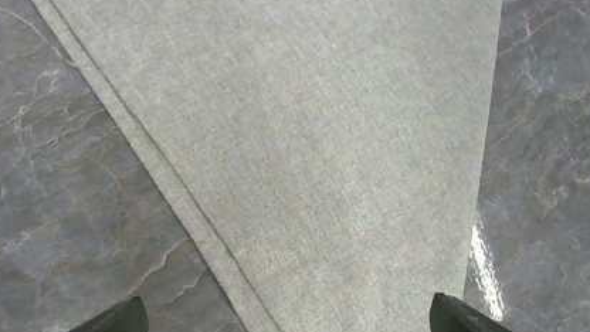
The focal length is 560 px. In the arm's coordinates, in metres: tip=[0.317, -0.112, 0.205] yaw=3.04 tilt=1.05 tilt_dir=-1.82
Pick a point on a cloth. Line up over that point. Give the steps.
Cloth: pixel (290, 54)
Where the gripper would land: (214, 318)
Error right in the image ≈ 0.046 m
Error up in the image ≈ 0.171 m
Image right, in the arm's axes = (cos(yaw), sin(yaw)) = (cos(3.04), sin(3.04)) = (-0.995, 0.101)
Image up, in the arm's axes = (-sin(yaw), cos(yaw)) = (-0.101, -0.995)
Move = error right * image right + error up * image up = 0.046 * (-0.995, 0.101) + 0.171 * (-0.101, -0.995) = (-0.063, -0.165) m
Goal = tip + move = (0.317, -0.112) + (-0.063, -0.165) = (0.254, -0.277) m
Distance to move = sqrt((-0.063)^2 + (-0.165)^2) = 0.177 m
Lined up to begin with (within 0.02 m)? 0.177 >= 0.02, so no
